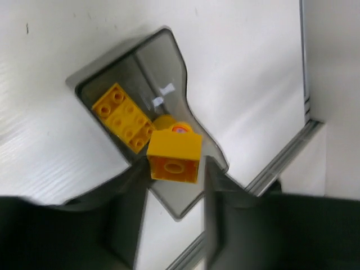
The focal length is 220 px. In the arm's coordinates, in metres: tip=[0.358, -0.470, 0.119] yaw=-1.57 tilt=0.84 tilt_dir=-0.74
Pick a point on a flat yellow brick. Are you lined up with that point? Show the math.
Flat yellow brick: at (122, 116)
Going straight down, the gripper lands at: (126, 135)
Offset right in the image ≈ -0.002 m
Offset up in the image ≈ 0.018 m
Image right, in the arm's axes = (cos(yaw), sin(yaw)) = (cos(-1.57), sin(-1.57)) = (0.001, -1.000)
Image up, in the arm's axes = (-sin(yaw), cos(yaw)) = (1.000, 0.001)
Move = offset right × image right + offset up × image up = -0.002 × (0.001, -1.000) + 0.018 × (1.000, 0.001) = (0.018, 0.002) m
Goal = tip + move = (0.358, -0.470) + (0.018, 0.002) = (0.376, -0.468) m
Length of the move = √(0.018² + 0.002²) = 0.018 m
Lined up (within 0.02 m)? 0.018 < 0.02, so yes
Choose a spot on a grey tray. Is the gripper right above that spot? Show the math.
Grey tray: at (175, 56)
Going straight down, the gripper lands at: (126, 135)
Offset right in the image ≈ 0.069 m
Offset up in the image ≈ 0.073 m
Image right, in the arm's axes = (cos(yaw), sin(yaw)) = (cos(-1.57), sin(-1.57)) = (0.001, -1.000)
Image up, in the arm's axes = (-sin(yaw), cos(yaw)) = (1.000, 0.001)
Move = offset right × image right + offset up × image up = 0.069 × (0.001, -1.000) + 0.073 × (1.000, 0.001) = (0.073, -0.069) m
Goal = tip + move = (0.358, -0.470) + (0.073, -0.069) = (0.431, -0.539) m
Length of the move = √(0.073² + (-0.069)²) = 0.100 m
Lined up (within 0.02 m)? 0.100 ≥ 0.02, so no
